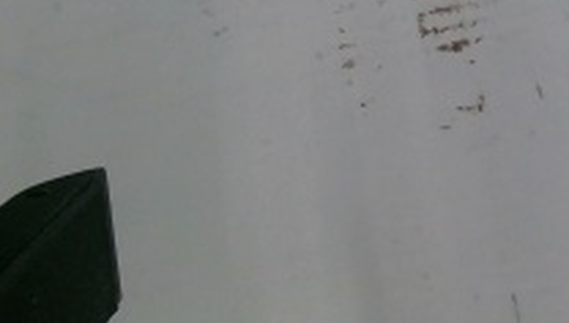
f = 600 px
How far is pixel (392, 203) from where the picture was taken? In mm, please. approximately 273 mm
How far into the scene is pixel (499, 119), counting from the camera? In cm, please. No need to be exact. approximately 28 cm
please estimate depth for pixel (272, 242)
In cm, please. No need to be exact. approximately 27 cm
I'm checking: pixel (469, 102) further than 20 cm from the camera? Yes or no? yes
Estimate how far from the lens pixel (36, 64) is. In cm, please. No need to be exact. approximately 31 cm
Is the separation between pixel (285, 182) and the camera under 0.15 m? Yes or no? no
